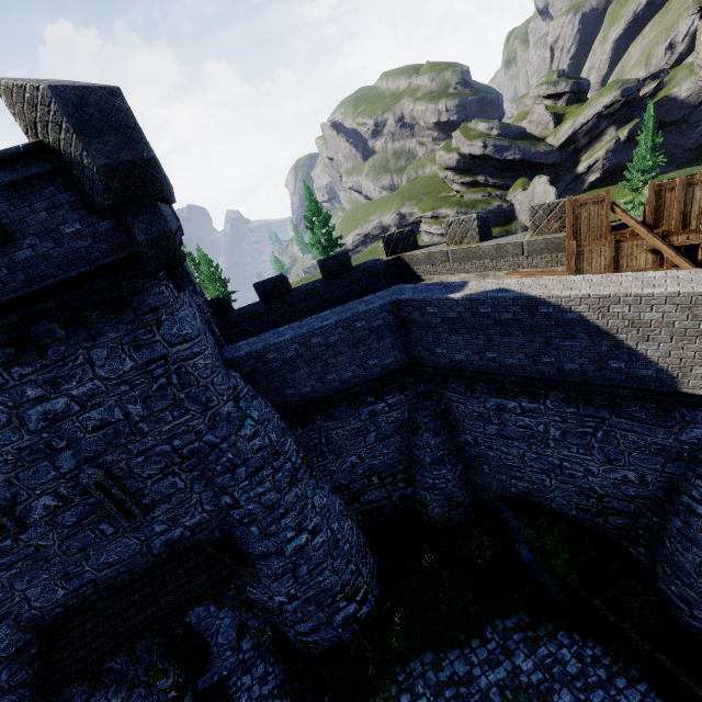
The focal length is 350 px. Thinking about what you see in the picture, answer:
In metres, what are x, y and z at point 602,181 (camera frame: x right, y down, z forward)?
(40.39, -27.19, 56.31)

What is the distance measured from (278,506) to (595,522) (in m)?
11.1

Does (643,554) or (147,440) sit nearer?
(147,440)

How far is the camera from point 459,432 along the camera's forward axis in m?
13.8

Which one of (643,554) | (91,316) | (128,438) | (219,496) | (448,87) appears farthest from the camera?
(448,87)

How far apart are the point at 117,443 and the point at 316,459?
740cm

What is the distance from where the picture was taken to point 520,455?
498 inches

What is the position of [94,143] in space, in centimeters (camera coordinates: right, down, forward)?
(-437, -355, 599)

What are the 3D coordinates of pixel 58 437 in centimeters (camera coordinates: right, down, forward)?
(-677, 200, 813)

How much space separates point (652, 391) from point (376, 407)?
8.19 metres

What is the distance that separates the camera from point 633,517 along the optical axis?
448 inches

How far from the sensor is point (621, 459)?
1045cm

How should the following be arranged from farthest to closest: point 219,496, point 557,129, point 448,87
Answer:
point 448,87 > point 557,129 > point 219,496

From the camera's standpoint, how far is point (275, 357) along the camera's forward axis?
1145cm

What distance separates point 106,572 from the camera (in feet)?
32.0

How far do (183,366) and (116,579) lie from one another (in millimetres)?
6709

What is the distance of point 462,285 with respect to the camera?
10.4 meters

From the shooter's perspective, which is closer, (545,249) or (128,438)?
(128,438)

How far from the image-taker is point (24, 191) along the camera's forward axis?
6156 millimetres

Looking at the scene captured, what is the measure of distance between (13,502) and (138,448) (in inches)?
111

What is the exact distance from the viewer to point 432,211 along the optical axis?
59.9 m

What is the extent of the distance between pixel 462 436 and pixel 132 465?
36.4 feet

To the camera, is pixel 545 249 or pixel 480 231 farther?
pixel 480 231
